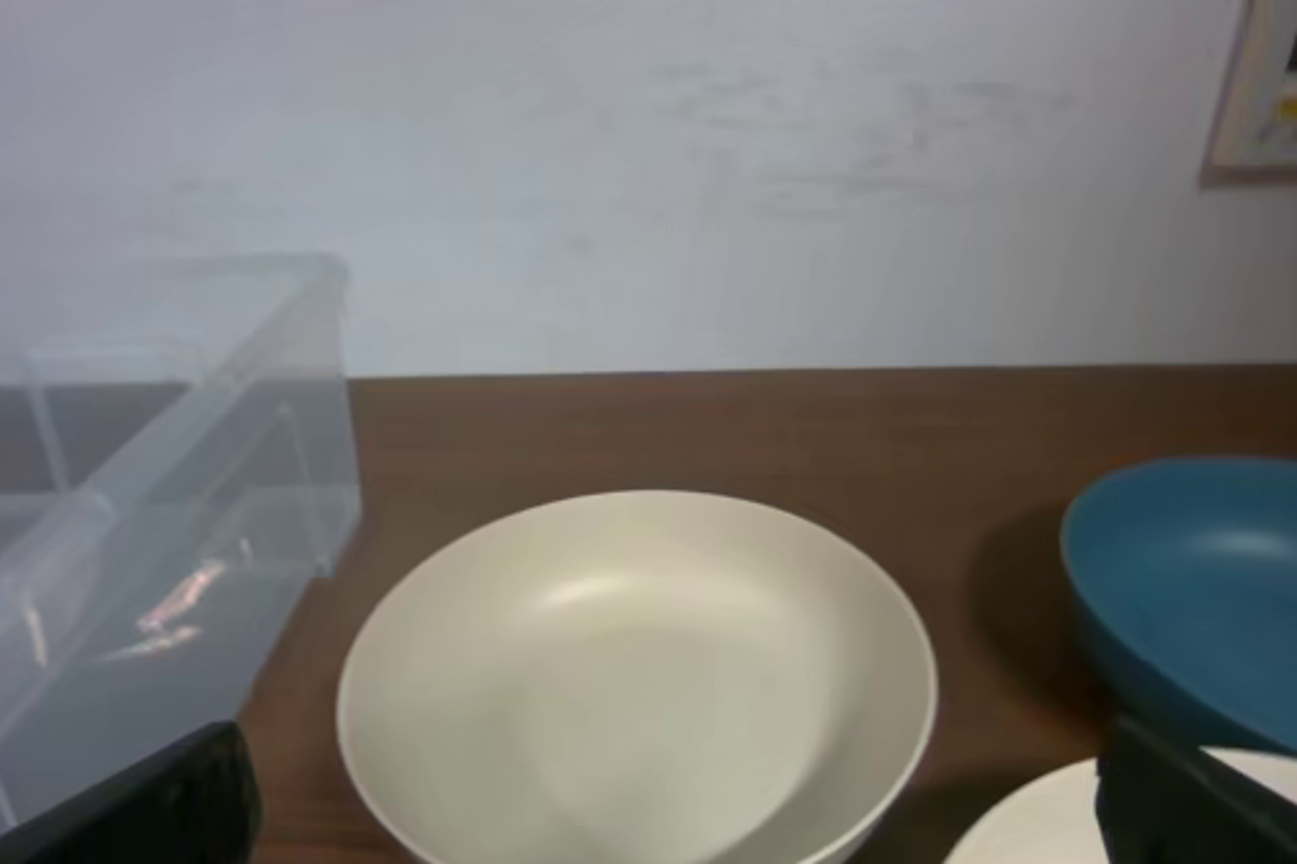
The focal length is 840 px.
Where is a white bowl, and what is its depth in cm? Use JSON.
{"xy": [640, 687], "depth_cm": 34.3}
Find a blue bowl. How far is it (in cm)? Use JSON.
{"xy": [1280, 579], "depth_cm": 38.4}
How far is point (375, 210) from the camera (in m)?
0.58
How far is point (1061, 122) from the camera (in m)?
0.53
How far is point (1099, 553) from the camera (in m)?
0.37
